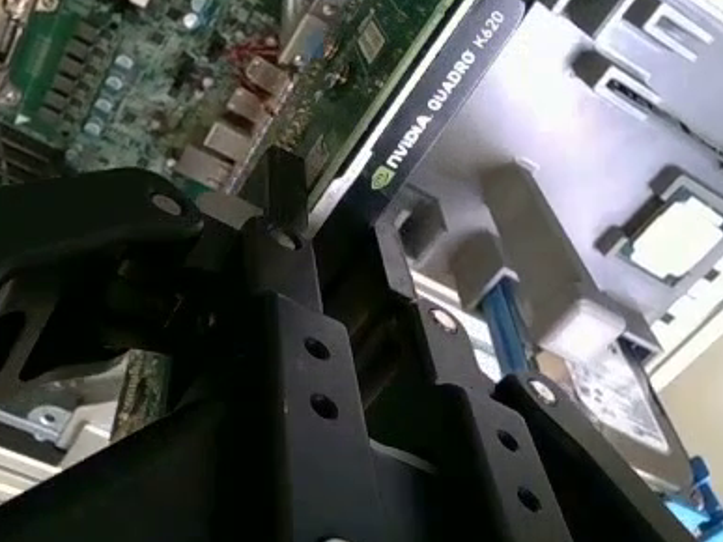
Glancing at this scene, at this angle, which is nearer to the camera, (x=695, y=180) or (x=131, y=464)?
(x=131, y=464)

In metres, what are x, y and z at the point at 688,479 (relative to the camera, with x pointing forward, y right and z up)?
(0.386, 0.161, -0.103)

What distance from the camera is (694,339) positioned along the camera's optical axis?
20.52 inches

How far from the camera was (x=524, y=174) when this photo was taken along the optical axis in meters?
0.42

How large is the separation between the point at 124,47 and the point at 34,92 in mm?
54

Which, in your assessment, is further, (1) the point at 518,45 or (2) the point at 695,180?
(2) the point at 695,180

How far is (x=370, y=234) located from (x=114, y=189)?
5.3 centimetres

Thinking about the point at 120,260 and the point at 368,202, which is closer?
the point at 120,260

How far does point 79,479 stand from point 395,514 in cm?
3.4

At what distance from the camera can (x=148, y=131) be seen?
0.38 metres

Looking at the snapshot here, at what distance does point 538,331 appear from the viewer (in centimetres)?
32.8

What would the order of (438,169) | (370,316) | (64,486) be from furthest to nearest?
(438,169)
(370,316)
(64,486)

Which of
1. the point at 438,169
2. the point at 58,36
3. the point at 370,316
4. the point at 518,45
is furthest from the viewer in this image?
the point at 438,169

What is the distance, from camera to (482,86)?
403 mm

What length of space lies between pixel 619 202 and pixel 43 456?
340 millimetres

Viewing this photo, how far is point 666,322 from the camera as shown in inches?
20.13

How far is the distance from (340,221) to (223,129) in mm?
238

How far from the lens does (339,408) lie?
0.08 metres

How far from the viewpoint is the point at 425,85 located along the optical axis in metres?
0.12

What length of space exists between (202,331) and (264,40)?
0.27 metres

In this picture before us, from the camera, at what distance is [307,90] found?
15.2 centimetres

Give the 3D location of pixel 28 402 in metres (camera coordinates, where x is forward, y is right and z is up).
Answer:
(0.291, -0.135, -0.054)

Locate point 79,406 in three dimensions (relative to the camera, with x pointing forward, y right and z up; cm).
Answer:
(29.3, -11.5, -5.5)
